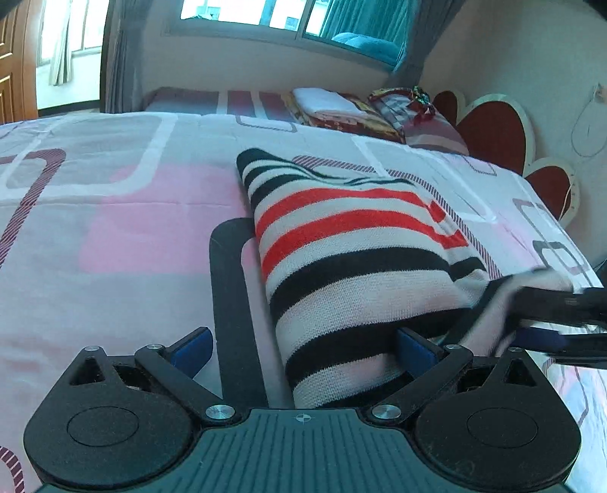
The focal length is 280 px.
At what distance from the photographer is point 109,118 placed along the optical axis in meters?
0.298

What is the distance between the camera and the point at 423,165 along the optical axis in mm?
470

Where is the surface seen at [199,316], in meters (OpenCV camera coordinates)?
(-0.069, 0.033, 0.169)

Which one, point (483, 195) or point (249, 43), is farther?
point (249, 43)

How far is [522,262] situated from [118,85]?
1.882 metres

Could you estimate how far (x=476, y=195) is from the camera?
46.0 centimetres

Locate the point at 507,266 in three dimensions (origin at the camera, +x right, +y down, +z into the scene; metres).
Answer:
(0.267, 0.003, 0.310)

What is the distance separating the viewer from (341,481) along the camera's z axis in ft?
0.142

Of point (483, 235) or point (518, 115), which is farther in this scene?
point (518, 115)

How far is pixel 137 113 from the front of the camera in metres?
0.326

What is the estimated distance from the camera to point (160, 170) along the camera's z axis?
9.56 inches

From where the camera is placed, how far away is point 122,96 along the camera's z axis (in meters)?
1.147

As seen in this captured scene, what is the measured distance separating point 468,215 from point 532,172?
1.362m

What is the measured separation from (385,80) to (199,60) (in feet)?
4.252

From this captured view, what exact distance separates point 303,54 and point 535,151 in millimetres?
1535

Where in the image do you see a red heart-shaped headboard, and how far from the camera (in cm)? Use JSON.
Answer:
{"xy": [493, 129], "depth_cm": 134.9}

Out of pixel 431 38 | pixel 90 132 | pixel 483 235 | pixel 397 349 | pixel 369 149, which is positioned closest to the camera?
pixel 397 349

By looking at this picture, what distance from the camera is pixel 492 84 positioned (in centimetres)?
129.5

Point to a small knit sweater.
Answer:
(353,258)

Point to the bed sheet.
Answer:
(114, 228)
